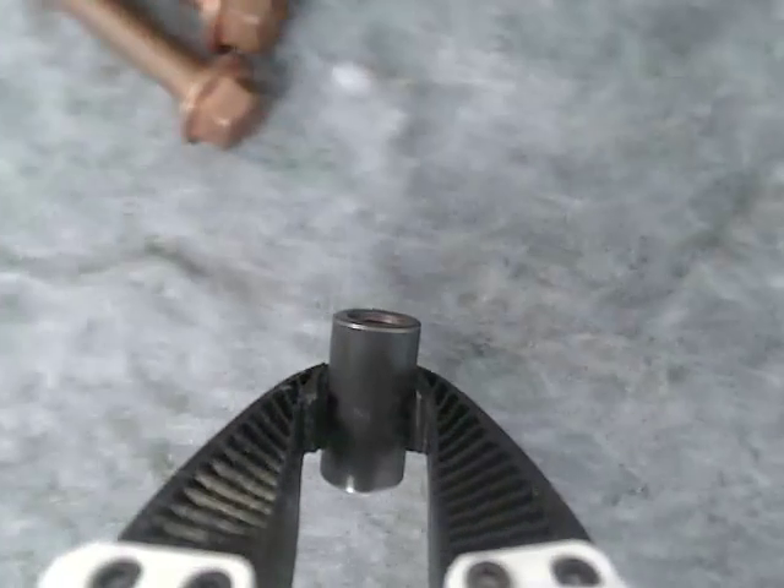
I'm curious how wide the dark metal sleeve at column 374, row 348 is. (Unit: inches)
0.6
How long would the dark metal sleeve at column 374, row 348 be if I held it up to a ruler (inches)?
1.5
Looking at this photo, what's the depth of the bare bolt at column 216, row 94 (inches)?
4.5
